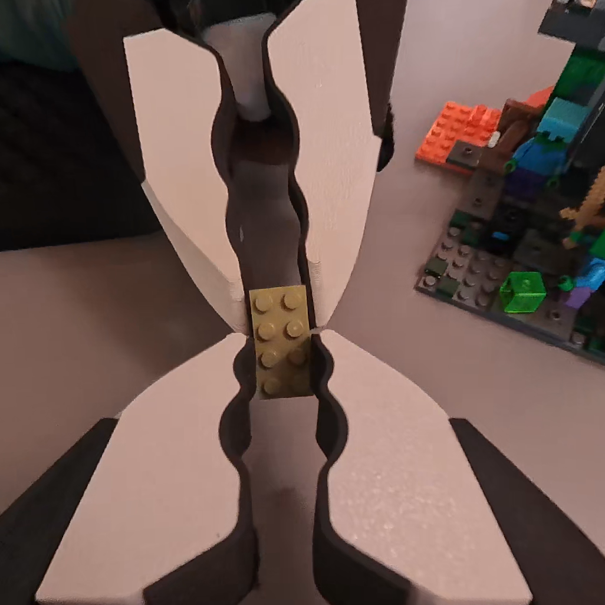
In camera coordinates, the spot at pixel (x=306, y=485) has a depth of 16.7 cm.
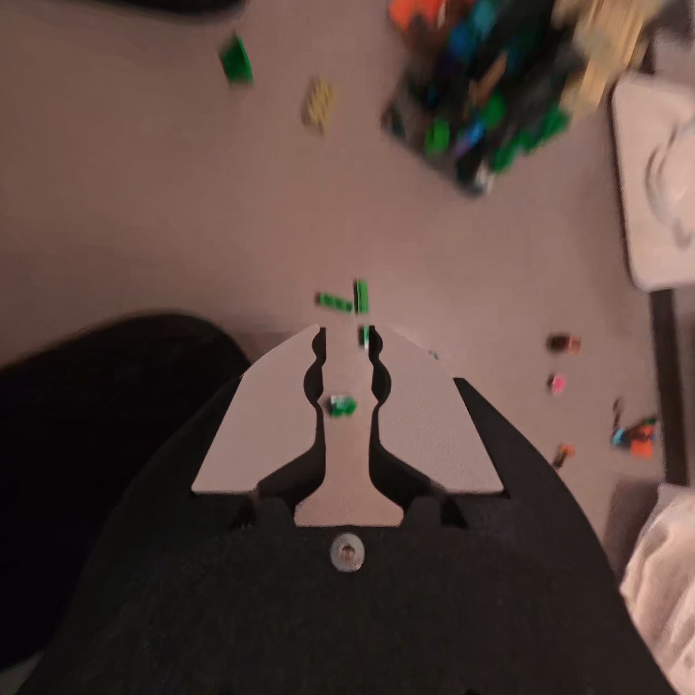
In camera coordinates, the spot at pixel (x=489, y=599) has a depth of 4.4 cm.
